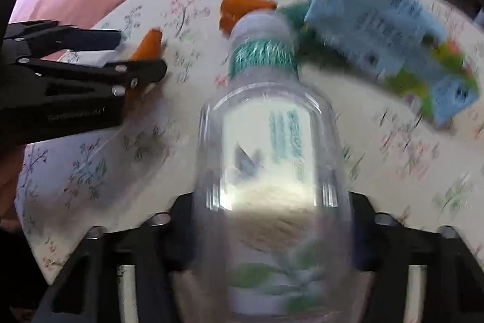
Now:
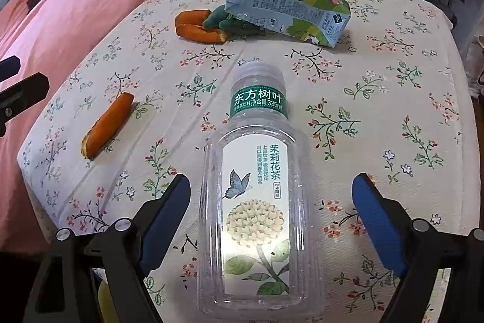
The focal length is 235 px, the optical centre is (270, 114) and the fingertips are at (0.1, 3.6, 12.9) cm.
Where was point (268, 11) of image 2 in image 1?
[371, 44]
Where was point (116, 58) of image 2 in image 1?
[130, 39]
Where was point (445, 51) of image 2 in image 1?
out of view
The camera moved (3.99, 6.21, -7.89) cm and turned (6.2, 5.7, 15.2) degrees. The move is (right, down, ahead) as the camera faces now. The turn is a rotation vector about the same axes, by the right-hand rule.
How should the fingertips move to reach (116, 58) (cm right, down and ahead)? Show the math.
Same point in image 1: (130, 39)
Lens distortion: too large to triangulate
Depth by eye ≈ 25.1 cm
Right of the camera ≈ -19.9 cm
Down from the camera ≈ -7.2 cm
From the fingertips = (right, down, depth) - fingertips = (-19.9, -7.2, 25.1) - (0.1, 3.6, 12.9) = (-20.0, -10.8, 12.2) cm
Is that point where the fingertips would close? no
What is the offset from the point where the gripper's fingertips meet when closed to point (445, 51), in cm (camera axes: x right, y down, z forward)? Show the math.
Same point in image 1: out of view, so can't triangulate
Depth by eye ≈ 22.8 cm
Right of the camera ≈ 22.2 cm
Down from the camera ≈ -7.9 cm
From the fingertips = (right, down, depth) - fingertips = (22.2, -7.9, 22.8) - (0.1, 3.6, 12.9) = (22.1, -11.5, 9.9) cm
Is that point where the fingertips would close? no
